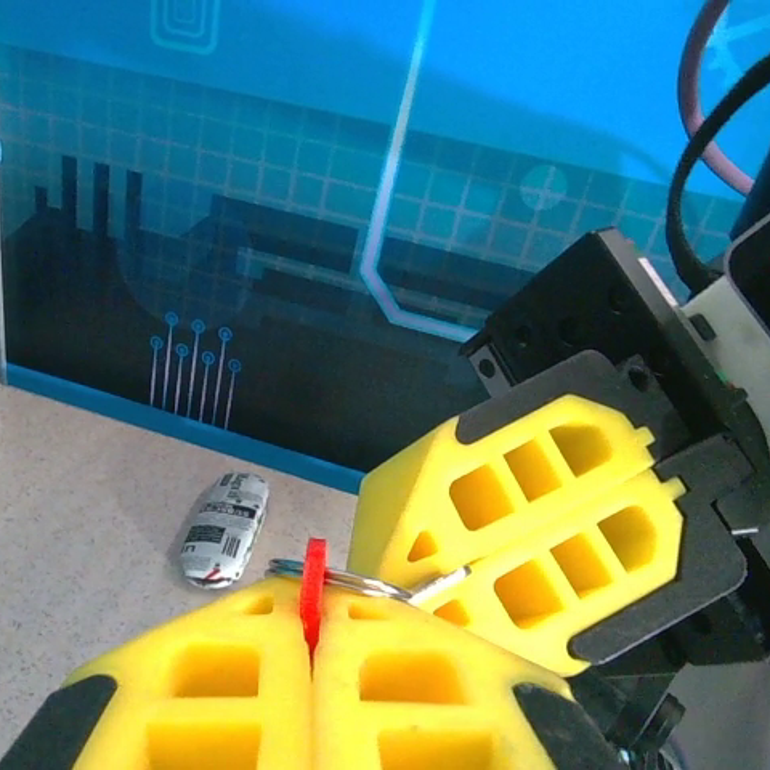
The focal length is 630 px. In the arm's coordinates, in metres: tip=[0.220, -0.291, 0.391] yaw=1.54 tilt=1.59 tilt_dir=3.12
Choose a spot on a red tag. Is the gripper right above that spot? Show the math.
Red tag: pixel (315, 571)
Going straight down, the gripper lands: below the image
Offset right in the image: about -0.002 m
Offset up in the image: about -0.004 m
Image right, in the arm's axes = (cos(yaw), sin(yaw)) = (cos(1.54), sin(1.54)) = (0.031, 1.000)
Image up, in the arm's axes = (-sin(yaw), cos(yaw)) = (-1.000, 0.031)
Move = offset right * image right + offset up * image up = -0.002 * (0.031, 1.000) + (-0.004) * (-1.000, 0.031) = (0.004, -0.002) m
Goal = tip + move = (0.220, -0.291) + (0.004, -0.002) = (0.224, -0.293) m
Length of the move = sqrt(0.004^2 + (-0.002)^2) = 0.004 m
Lined up (within 0.02 m)? 0.004 < 0.02, so yes
